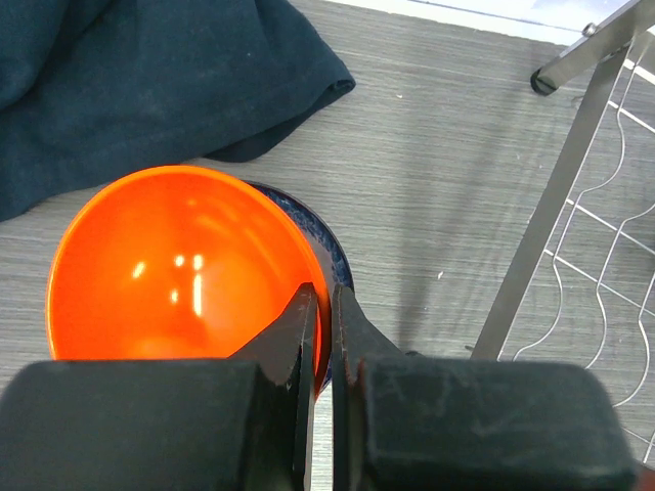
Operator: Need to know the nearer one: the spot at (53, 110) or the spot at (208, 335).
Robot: spot at (208, 335)
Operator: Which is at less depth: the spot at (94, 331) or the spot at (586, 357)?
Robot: spot at (94, 331)
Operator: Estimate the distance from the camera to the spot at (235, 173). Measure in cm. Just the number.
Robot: 29.7
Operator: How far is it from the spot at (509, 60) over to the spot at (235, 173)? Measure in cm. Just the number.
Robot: 24.8
